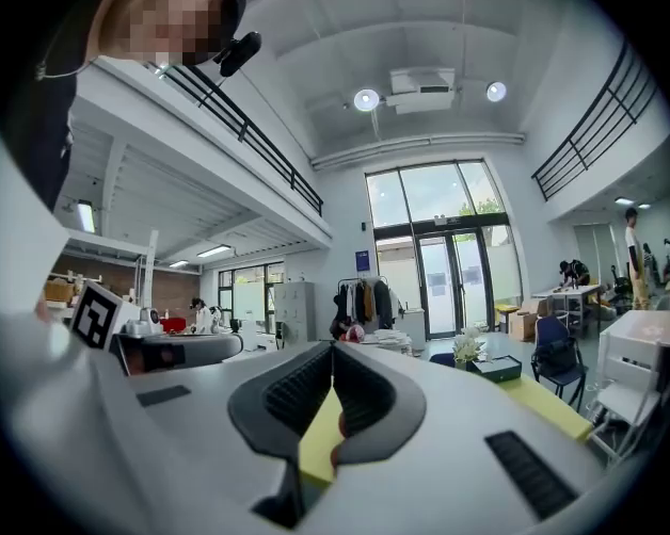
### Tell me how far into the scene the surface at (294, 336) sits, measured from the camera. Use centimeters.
337

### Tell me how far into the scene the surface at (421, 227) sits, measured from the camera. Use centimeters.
342

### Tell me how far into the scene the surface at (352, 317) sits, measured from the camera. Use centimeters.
296

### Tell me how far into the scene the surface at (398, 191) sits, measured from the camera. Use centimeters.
373

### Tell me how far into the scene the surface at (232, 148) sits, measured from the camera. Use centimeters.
122

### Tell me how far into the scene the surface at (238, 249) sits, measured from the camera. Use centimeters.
413

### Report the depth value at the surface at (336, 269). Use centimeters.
370

